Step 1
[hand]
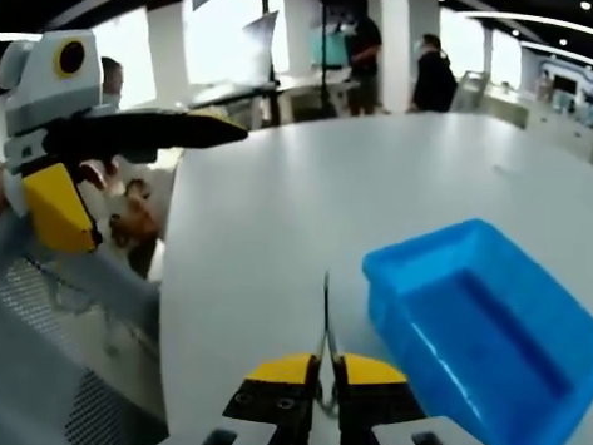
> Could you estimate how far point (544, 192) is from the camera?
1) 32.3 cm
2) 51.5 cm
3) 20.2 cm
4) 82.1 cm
1)
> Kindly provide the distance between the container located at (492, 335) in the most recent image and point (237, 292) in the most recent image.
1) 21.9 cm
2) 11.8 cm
1)
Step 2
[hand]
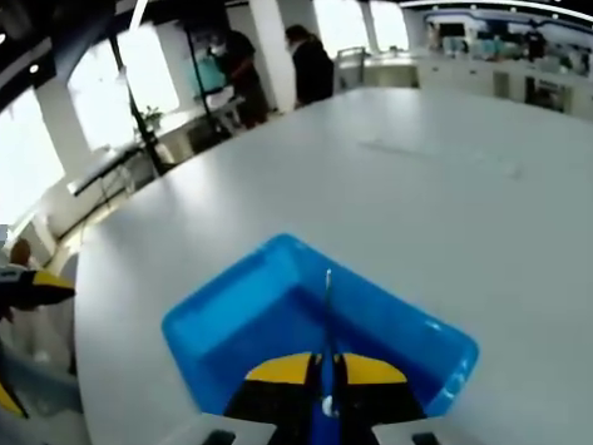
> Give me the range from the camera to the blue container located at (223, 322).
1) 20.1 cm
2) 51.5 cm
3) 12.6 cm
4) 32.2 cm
1)
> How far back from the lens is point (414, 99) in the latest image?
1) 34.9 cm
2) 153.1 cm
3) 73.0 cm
3)
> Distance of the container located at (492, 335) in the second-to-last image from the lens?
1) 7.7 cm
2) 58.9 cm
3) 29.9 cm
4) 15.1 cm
4)
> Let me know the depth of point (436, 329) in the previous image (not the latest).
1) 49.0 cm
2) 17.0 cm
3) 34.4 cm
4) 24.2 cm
2)
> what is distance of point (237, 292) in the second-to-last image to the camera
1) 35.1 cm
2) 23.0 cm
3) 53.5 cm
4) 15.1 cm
2)
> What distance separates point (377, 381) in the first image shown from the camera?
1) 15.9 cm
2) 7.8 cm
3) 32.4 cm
2)
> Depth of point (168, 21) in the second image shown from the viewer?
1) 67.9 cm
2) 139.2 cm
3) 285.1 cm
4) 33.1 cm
3)
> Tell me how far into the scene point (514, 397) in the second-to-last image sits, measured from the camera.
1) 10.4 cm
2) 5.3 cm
1)
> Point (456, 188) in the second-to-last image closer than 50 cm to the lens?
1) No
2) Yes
2)
